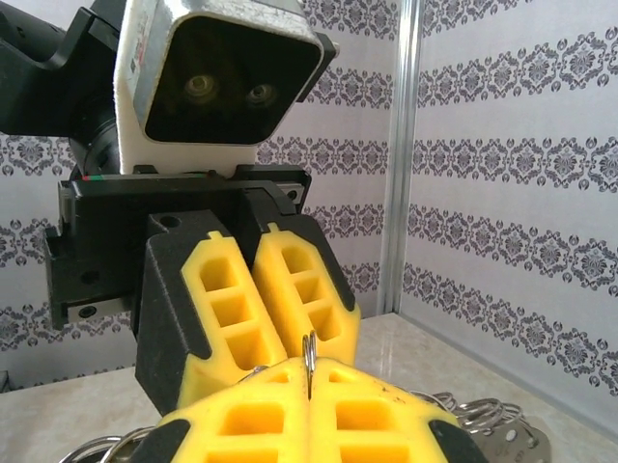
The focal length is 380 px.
Prompt: How do the point at [594, 144] and the point at [424, 329] compare, which is closer to the camera?
(a) the point at [594, 144] (b) the point at [424, 329]
Response: (a) the point at [594, 144]

Prompt: Give me the depth of the point at [520, 289].
(a) 1190 mm (b) 162 mm (c) 612 mm (d) 315 mm
Response: (c) 612 mm

Prompt: Which of these two is further from the camera: the point at [116, 381], the point at [49, 103]?
(a) the point at [116, 381] (b) the point at [49, 103]
Response: (a) the point at [116, 381]

Prompt: Depth reading at the point at [152, 24]?
(a) 88 mm (b) 167 mm
Response: (a) 88 mm

Prompt: Does the point at [476, 218] fall at a range of less than 480 mm from the camera?
(a) Yes (b) No
Response: (b) No

